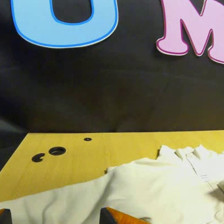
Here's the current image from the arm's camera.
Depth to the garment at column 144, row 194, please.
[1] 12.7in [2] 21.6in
[1] 12.7in
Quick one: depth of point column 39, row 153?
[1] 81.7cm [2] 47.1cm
[2] 47.1cm
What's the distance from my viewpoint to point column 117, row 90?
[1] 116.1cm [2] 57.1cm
[2] 57.1cm
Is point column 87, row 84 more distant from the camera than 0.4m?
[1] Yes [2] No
[1] Yes
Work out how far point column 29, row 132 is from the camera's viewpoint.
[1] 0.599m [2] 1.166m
[1] 0.599m
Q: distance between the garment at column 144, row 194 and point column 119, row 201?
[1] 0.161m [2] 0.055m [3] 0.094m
[2] 0.055m
